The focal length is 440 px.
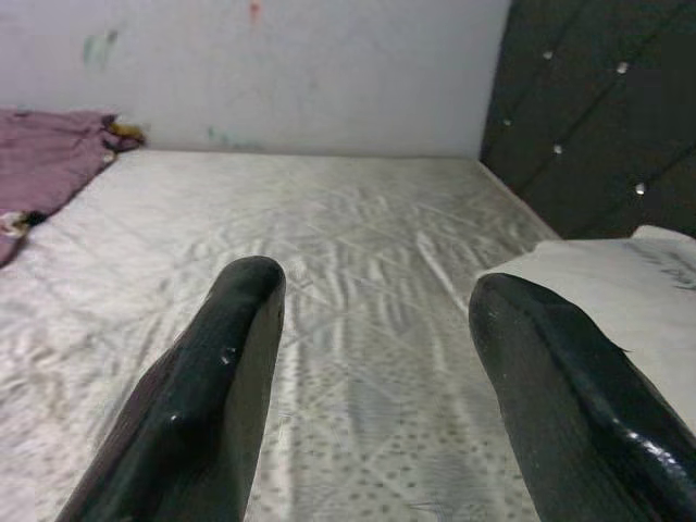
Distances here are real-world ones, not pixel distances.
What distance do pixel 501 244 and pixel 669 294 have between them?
0.461m

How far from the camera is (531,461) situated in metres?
0.078

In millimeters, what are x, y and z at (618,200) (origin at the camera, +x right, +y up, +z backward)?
(495, 109, -817)

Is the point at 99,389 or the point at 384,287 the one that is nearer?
the point at 99,389

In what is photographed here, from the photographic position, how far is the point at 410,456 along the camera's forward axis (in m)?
0.497

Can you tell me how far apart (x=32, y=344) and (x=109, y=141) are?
83.5 cm

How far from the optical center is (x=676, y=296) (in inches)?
19.46

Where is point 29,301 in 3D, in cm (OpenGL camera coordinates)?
(-50.1, -6.6, -69.2)

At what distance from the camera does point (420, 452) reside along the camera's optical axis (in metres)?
0.502

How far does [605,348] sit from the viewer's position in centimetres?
6.8

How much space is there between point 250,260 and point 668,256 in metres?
0.669

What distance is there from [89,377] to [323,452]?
31.7cm

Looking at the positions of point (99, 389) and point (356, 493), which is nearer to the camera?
point (356, 493)

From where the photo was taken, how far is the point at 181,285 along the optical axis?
0.749 m

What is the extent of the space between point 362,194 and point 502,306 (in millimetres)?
1065

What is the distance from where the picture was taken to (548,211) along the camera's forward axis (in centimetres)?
103.0

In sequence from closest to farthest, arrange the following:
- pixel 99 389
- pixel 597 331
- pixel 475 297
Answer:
pixel 597 331
pixel 475 297
pixel 99 389

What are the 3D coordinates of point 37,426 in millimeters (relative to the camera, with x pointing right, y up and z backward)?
(-352, -188, -499)

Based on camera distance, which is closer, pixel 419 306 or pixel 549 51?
pixel 419 306

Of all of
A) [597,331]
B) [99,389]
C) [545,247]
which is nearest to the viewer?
[597,331]

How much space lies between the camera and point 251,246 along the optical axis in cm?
87.7

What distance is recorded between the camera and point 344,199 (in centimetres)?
110.5

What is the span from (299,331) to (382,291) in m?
0.177
